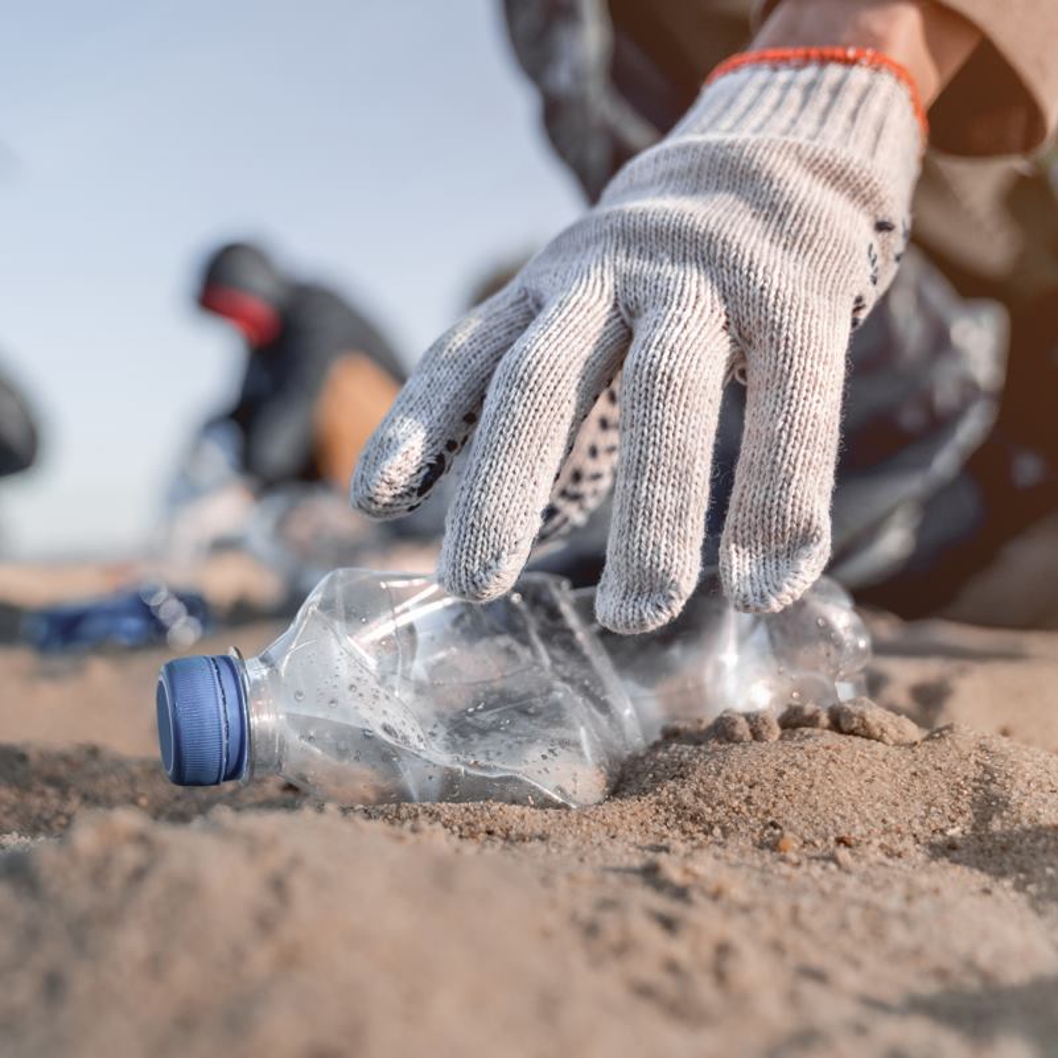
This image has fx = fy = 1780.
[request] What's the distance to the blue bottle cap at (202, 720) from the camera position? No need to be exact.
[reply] Around 0.41 m.
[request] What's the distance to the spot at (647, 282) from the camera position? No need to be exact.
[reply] Around 0.43 m.
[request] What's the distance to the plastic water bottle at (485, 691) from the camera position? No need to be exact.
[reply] Around 0.48 m.
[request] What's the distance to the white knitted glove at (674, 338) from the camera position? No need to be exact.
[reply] Around 0.42 m.
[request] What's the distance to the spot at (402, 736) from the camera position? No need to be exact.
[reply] Around 0.45 m.
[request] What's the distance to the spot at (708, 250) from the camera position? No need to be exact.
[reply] Around 0.43 m.
